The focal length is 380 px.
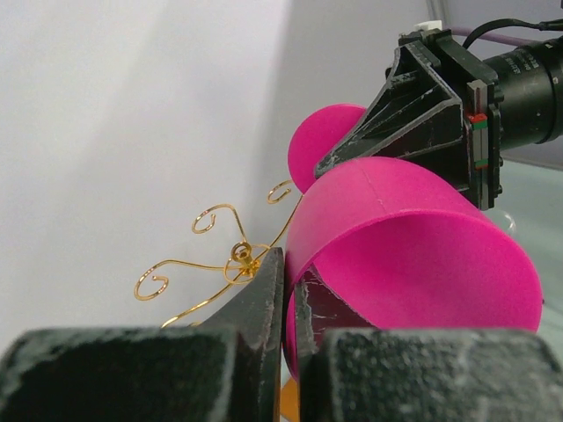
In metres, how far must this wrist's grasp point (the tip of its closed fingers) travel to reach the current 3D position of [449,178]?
0.110

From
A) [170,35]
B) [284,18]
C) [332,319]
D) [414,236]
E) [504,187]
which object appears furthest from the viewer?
[504,187]

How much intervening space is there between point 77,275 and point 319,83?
602 millimetres

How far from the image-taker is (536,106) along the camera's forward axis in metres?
0.197

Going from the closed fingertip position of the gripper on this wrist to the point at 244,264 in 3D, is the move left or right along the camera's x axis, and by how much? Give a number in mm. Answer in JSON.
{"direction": "left", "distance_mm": 41}

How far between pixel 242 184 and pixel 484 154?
0.625 metres

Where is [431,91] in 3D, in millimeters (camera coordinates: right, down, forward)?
(79, -63, 195)

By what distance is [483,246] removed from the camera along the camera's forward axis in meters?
0.127

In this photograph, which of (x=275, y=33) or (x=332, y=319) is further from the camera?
(x=275, y=33)

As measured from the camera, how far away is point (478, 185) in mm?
200

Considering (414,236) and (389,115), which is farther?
(389,115)

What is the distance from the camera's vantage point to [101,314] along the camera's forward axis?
73.5cm

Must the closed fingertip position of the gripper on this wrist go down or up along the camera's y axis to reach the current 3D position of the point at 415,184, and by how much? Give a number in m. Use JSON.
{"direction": "up", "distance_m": 0.026}

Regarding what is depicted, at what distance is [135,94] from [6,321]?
1.468 feet

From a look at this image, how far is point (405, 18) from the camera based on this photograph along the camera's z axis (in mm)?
849

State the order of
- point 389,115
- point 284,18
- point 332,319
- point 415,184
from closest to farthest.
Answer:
point 332,319
point 415,184
point 389,115
point 284,18

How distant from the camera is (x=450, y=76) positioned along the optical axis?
20.9 centimetres

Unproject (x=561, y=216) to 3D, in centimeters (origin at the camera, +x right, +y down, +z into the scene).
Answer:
(51.3, 1.0, 66.5)

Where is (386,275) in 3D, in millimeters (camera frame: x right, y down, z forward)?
(47, 29, 167)

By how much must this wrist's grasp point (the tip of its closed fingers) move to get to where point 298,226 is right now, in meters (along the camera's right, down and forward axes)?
(0.002, -0.013, -0.021)

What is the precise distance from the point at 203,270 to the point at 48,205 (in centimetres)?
30.8

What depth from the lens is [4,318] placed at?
0.661 metres

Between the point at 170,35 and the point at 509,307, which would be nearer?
the point at 509,307

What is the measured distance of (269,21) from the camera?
28.15 inches

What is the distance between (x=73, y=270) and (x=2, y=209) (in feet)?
0.489

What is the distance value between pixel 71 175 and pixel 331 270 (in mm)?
608

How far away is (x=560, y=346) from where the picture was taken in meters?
0.494
